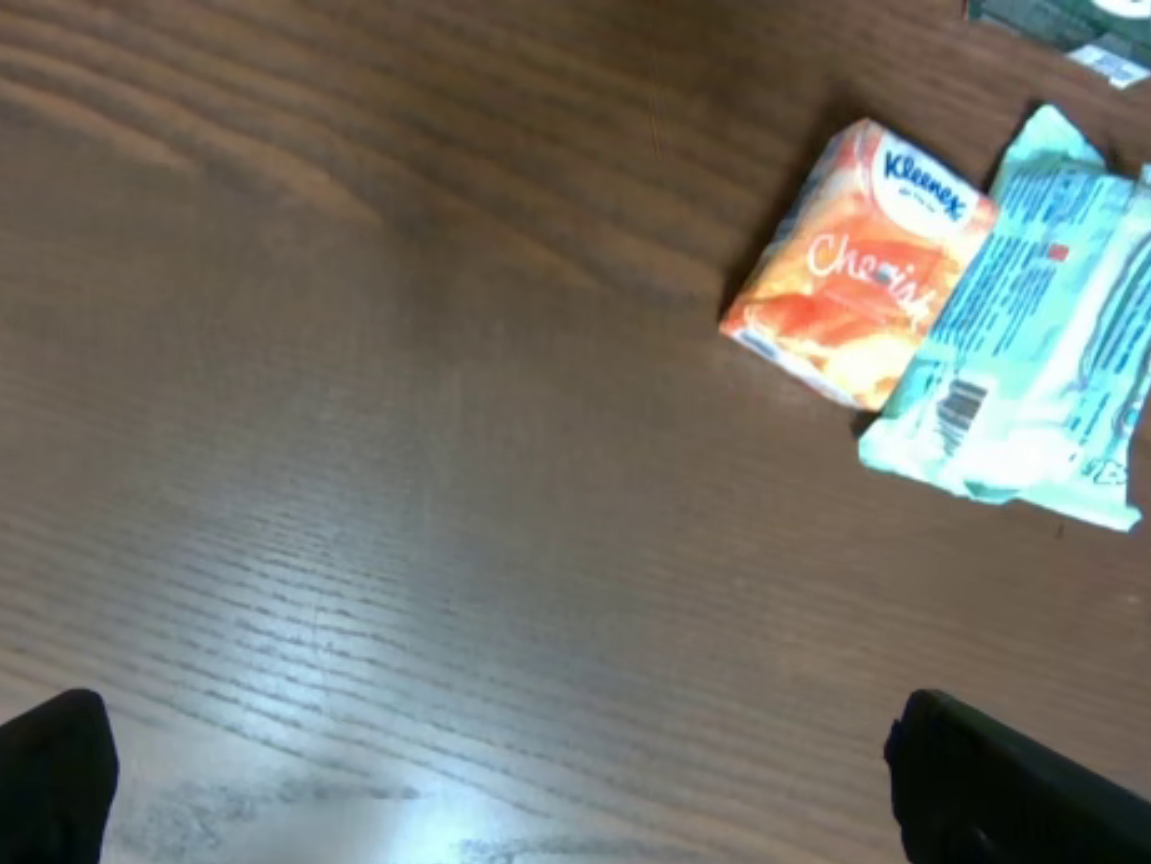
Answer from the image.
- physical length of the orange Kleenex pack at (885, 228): 0.07 m.
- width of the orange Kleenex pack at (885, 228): 0.05 m.
